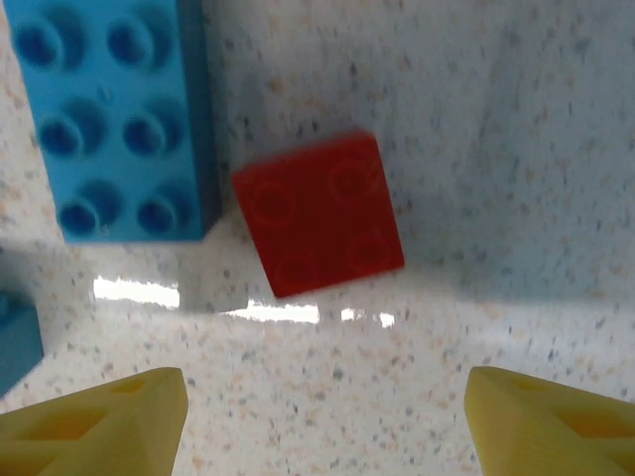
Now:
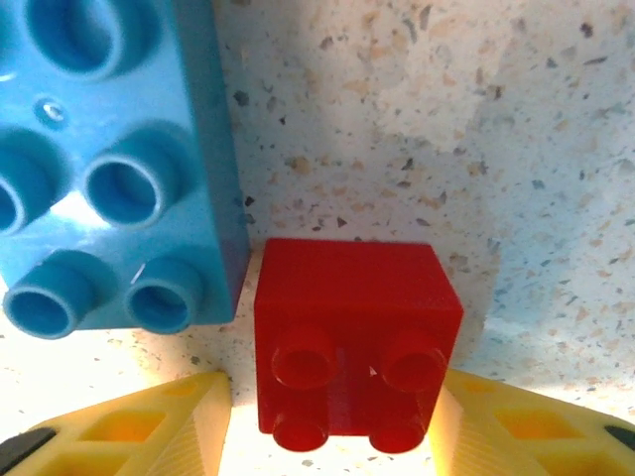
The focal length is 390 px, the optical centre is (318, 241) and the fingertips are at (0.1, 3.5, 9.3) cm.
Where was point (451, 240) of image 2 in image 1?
[402, 125]
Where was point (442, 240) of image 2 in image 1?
[394, 126]
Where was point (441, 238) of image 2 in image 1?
[393, 125]
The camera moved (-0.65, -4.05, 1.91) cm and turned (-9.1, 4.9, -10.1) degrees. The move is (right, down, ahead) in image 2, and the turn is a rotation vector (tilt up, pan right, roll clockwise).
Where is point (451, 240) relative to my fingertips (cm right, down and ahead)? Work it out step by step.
Match in image 1: (402, 125)
Lens distortion: small
Corrected for the turn = (402, 125) rotated by (9.1, -4.9, 10.1) degrees = (397, 71)
Parallax in y = 71 − 240 = -169 px
Pixels from centre = 71 − 241 = -170 px
Depth = (focal length × move down − pixels from centre × move ahead) ÷ parallax = (390 × (-4.05) − (-170) × 1.91) ÷ (-169) = (-1579.5 − (-324.7)) ÷ (-169) = -1254.8 ÷ (-169) = 7.4 cm
Right of the camera = (x − centre x) × depth ÷ focal length = (451 − 318) × 7.4 ÷ 390 = 2.5 cm
Down from the camera = (y − centre y) × depth ÷ focal length = (240 − 241) × 7.4 ÷ 390 = 0.0 cm
From the fingertips = (right, down, depth) − fingertips = (2.5, 0.0, 7.4) − (0.1, 3.5, 9.3) = (2.4, -3.5, -1.9) cm
Between the fingers? no
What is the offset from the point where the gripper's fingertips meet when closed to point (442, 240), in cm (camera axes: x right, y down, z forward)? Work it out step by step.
Match in image 1: (394, 126)
Lens distortion: small
Corrected for the turn = (394, 126) rotated by (9.1, -4.9, 10.1) degrees = (389, 71)
Parallax in y = 71 − 240 = -169 px
Pixels from centre = 71 − 241 = -170 px
Depth = (focal length × move down − pixels from centre × move ahead) ÷ parallax = (390 × (-4.05) − (-170) × 1.91) ÷ (-169) = (-1579.5 − (-324.7)) ÷ (-169) = -1254.8 ÷ (-169) = 7.4 cm
Right of the camera = (x − centre x) × depth ÷ focal length = (442 − 318) × 7.4 ÷ 390 = 2.4 cm
Down from the camera = (y − centre y) × depth ÷ focal length = (240 − 241) × 7.4 ÷ 390 = 0.0 cm
From the fingertips = (right, down, depth) − fingertips = (2.4, 0.0, 7.4) − (0.1, 3.5, 9.3) = (2.3, -3.5, -1.9) cm
Between the fingers? no
